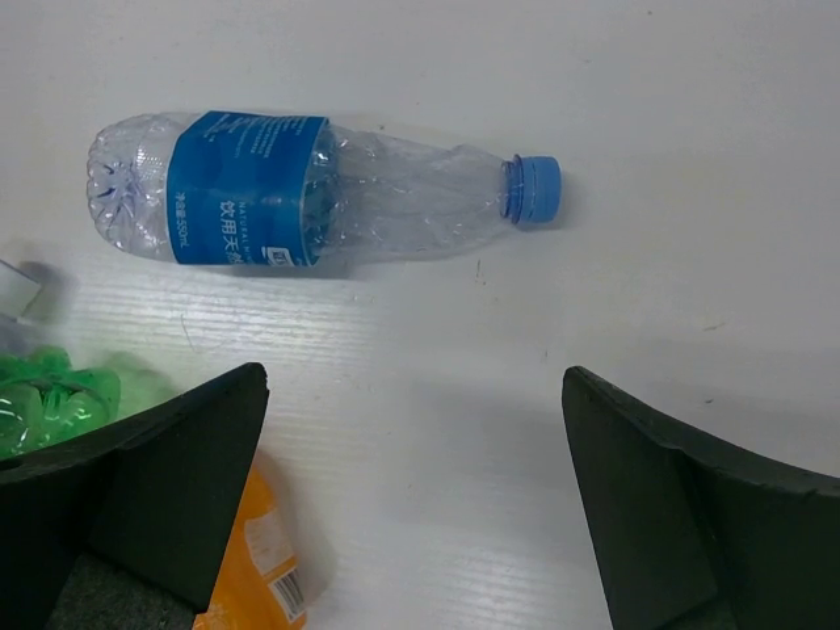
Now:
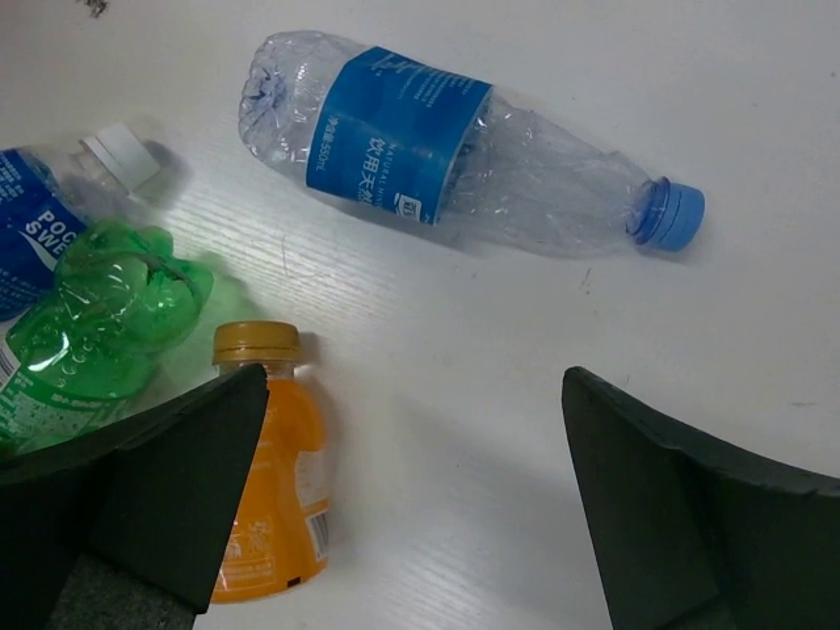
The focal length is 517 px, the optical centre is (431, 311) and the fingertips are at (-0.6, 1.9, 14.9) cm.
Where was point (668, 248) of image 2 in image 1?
[543, 219]
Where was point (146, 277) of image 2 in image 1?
[39, 401]
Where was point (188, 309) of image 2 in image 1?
[101, 415]
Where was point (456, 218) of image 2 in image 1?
[332, 252]
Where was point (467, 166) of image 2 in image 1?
[327, 199]
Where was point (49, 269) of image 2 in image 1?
out of view
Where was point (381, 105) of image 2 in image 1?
[221, 168]
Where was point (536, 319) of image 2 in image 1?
[443, 324]
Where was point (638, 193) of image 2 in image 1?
[499, 176]
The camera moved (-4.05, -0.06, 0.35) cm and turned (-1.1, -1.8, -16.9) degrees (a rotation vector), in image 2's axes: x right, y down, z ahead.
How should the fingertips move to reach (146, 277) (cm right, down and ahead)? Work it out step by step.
Same point in image 1: (39, 401)
Lens distortion: small
Without the rotation = (39, 401) rotated by (1.1, 1.8, 16.9) degrees = (57, 277)
Shift in x = 57 − 146 = -89 px
Pixels from centre = 57 − 431 = -374 px
Depth = (focal length × move right − pixels from centre × move ahead) / shift = (517 × (-4.05) − (-374) × 0.35) / (-89) = (-2093.85 − (-130.9)) / (-89) = -1962.95 / (-89) = 22.1 cm
Right of the camera ≈ -12.4 cm
Down from the camera ≈ -1.4 cm
Offset = (right, down, depth) − fingertips = (-12.4, -1.4, 22.1) − (-0.6, 1.9, 14.9) = (-11.8, -3.3, 7.2) cm
Between the fingers? no
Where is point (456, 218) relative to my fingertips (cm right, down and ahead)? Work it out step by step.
Same point in image 1: (332, 252)
Lens distortion: small
Without the rotation = (332, 252) rotated by (1.1, 1.8, 16.9) degrees = (371, 219)
Shift in x = 371 − 456 = -85 px
Pixels from centre = 371 − 431 = -60 px
Depth = (focal length × move right − pixels from centre × move ahead) / shift = (517 × (-4.05) − (-60) × 0.35) / (-85) = (-2093.85 − (-21)) / (-85) = -2072.85 / (-85) = 24.4 cm
Right of the camera = (x − centre x) × depth / focal length = (456 − 431) × 24.4 / 517 = 1.2 cm
Down from the camera = (y − centre y) × depth / focal length = (218 − 311) × 24.4 / 517 = -4.4 cm
Offset = (right, down, depth) − fingertips = (1.2, -4.4, 24.4) − (-0.6, 1.9, 14.9) = (1.8, -6.3, 9.5) cm
Between the fingers? no
